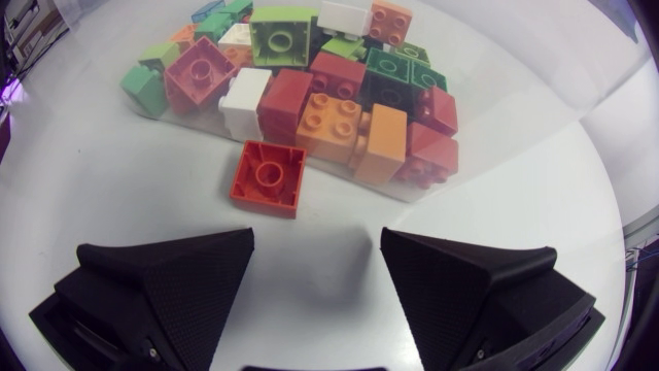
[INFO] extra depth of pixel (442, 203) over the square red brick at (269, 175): 0.8 in
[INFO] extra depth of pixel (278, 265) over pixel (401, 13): 2.5 in
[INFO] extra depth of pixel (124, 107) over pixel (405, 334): 1.8 in
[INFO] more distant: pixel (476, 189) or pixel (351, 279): Pixel (476, 189)
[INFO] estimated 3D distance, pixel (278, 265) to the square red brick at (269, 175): 1.8 in
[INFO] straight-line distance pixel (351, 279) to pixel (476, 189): 4.5 in
